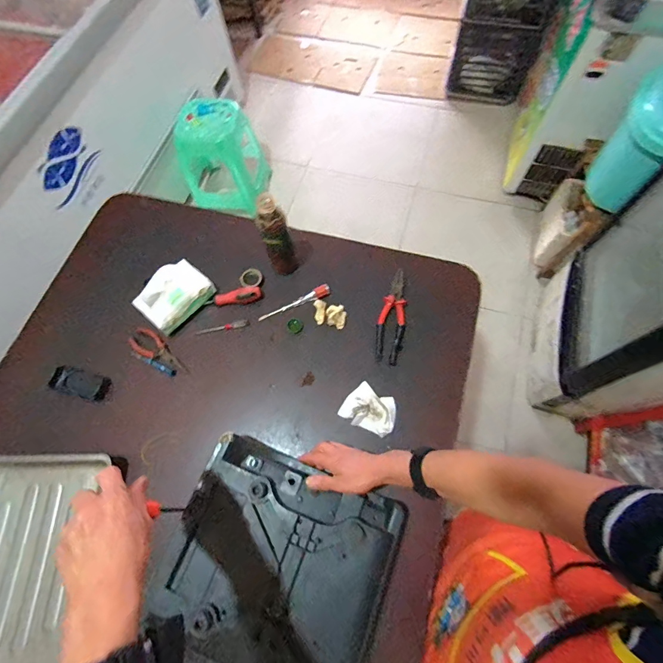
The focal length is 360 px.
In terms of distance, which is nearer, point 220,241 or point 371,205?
point 220,241

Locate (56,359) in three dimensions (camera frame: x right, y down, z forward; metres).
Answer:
(-0.612, 0.063, 0.803)

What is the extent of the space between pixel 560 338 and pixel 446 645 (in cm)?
110.9

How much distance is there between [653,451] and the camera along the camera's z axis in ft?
3.578

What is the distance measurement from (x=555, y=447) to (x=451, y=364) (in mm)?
913

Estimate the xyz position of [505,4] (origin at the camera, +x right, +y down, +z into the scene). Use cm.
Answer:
(78.6, -147.5, 162.6)

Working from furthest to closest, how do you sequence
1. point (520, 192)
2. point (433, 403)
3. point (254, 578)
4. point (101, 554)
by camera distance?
point (520, 192), point (433, 403), point (254, 578), point (101, 554)

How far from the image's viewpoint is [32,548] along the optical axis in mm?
617

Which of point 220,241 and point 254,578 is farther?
point 220,241

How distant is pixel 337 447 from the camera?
64.1 centimetres

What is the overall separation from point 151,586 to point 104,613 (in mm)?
292

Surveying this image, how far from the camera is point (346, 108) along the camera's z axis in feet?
6.343

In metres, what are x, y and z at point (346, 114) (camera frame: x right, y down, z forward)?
(0.078, -1.156, 1.923)

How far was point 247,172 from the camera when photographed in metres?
1.683

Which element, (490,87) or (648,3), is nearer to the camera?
(648,3)

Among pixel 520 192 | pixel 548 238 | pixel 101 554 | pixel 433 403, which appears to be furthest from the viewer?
pixel 520 192

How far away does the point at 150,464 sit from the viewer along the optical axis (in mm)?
673

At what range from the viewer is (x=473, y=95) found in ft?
6.622

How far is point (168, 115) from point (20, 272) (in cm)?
96.6

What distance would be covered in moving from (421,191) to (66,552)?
1.757 m

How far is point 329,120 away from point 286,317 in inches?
63.47

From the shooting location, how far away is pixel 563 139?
1.416m

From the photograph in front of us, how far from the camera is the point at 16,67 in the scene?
1.622 metres
